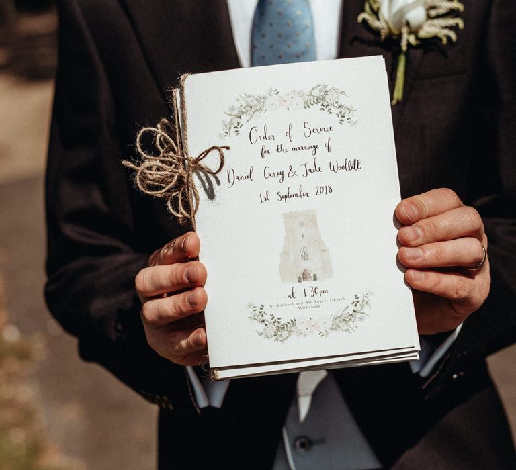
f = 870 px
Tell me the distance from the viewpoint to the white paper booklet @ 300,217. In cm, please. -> Its depth is about 59.7 centimetres.
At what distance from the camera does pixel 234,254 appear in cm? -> Roughly 60.4 centimetres.
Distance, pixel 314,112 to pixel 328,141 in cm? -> My estimate is 2.2 centimetres.
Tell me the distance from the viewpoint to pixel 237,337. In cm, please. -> About 60.0 centimetres.
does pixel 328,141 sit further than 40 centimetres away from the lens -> yep
